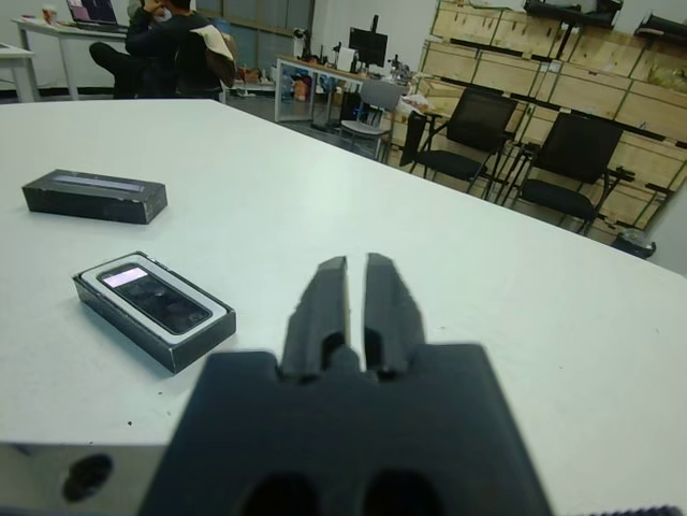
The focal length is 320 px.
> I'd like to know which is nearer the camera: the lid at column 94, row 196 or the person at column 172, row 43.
The lid
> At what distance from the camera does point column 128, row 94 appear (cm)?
187.0 centimetres
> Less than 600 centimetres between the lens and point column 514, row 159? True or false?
True
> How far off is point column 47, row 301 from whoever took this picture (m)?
0.223 metres
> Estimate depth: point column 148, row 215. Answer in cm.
32.8 centimetres
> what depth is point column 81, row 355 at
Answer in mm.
195 millimetres
